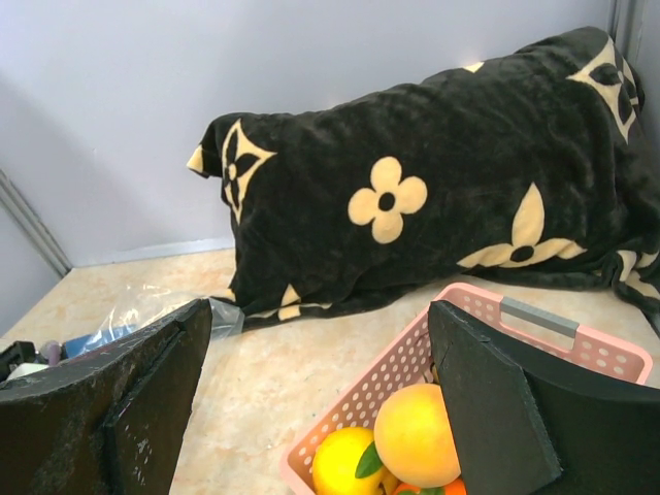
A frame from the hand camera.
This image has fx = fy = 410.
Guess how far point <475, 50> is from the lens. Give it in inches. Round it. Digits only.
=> 25
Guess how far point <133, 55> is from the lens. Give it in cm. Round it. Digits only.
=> 71
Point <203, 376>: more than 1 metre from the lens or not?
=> Nope
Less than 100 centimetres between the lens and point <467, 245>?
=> Yep
